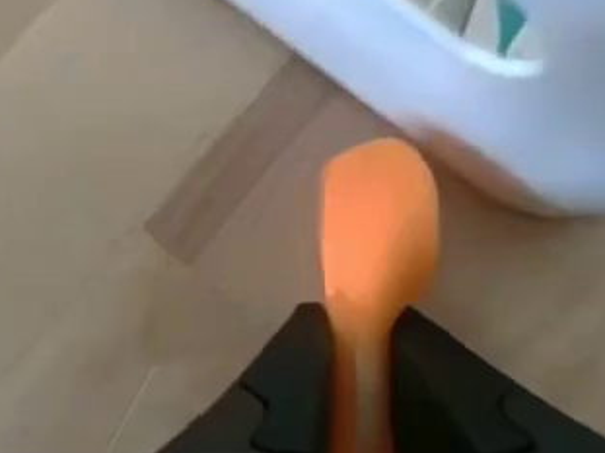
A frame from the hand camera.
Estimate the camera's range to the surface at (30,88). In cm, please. The surface at (30,88) sits about 11.6 cm away.
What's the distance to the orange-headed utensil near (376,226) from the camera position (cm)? Around 9.6 cm.
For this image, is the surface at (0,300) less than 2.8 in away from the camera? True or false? False.
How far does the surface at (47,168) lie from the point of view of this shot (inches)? Somewhere near 4.5 in.
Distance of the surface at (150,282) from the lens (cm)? Approximately 11.2 cm.
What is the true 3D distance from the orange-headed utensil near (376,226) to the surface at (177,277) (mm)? It comes to 38 mm.
